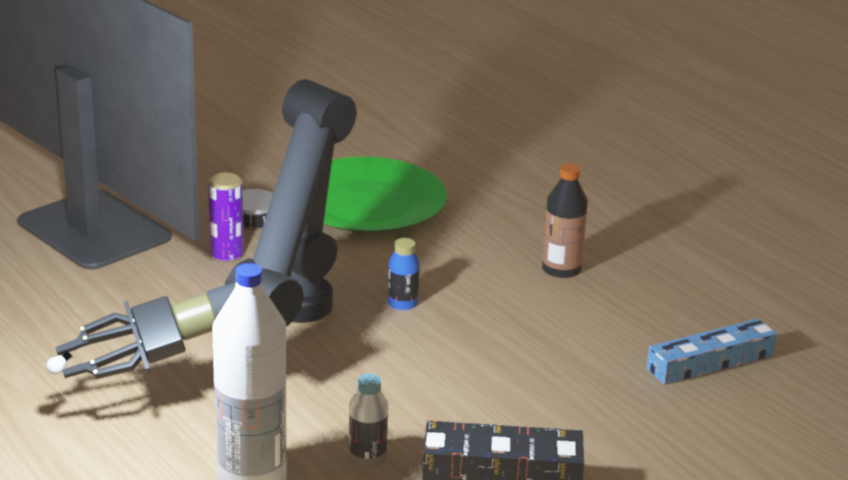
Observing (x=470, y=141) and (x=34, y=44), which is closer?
(x=34, y=44)

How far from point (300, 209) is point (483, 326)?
0.372 m

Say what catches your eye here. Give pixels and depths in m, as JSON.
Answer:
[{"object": "monitor", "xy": [104, 120], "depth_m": 2.580}, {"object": "box", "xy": [501, 452], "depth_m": 2.118}]

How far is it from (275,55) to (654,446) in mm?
1430

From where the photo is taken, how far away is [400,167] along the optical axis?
2925 mm

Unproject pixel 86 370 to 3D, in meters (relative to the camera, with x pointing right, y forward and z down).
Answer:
(-0.440, 2.199, 0.170)

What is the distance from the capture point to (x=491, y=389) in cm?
236.1

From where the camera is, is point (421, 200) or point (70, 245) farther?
point (421, 200)

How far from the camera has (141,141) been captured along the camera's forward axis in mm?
2520

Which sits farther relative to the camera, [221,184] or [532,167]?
[532,167]

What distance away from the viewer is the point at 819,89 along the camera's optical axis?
10.921 feet

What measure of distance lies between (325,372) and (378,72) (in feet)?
3.522

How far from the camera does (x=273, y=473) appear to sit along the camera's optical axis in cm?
211.4

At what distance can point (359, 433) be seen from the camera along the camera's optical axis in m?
2.168

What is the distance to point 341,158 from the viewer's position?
2.938 m

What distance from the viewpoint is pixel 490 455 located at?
2111 mm

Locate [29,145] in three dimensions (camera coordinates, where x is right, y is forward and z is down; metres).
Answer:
(-0.697, 2.983, -0.167)

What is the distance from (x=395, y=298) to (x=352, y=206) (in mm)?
327
